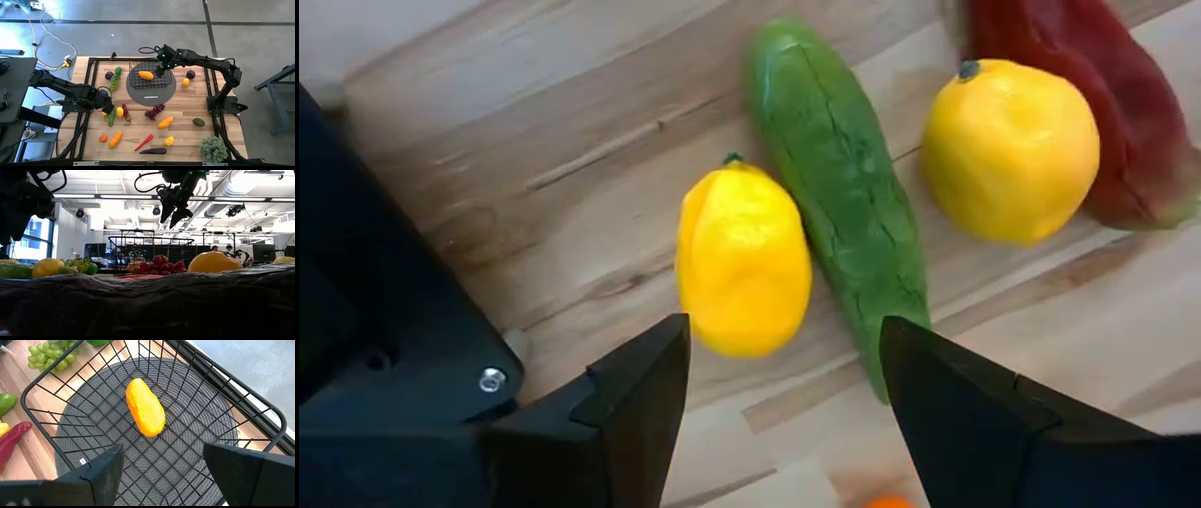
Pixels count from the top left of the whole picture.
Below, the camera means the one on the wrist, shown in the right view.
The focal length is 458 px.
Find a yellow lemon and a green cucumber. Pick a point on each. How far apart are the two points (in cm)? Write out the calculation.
Yellow lemon: at (743, 275), depth: about 14.9 cm
Green cucumber: at (842, 197), depth: about 14.8 cm
Gap across the image: about 4.1 cm
Depth gap = 14.9 - 14.8 = 0.1 cm
Straight-line distance = sqrt(gap across the image^2 + depth gap^2) = sqrt(4.1^2 + 0.1^2) = 4.1 cm
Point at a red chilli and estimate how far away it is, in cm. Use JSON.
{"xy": [1089, 98], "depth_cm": 15.0}
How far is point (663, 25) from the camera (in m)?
0.153
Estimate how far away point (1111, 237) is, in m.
0.209
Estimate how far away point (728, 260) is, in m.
0.147
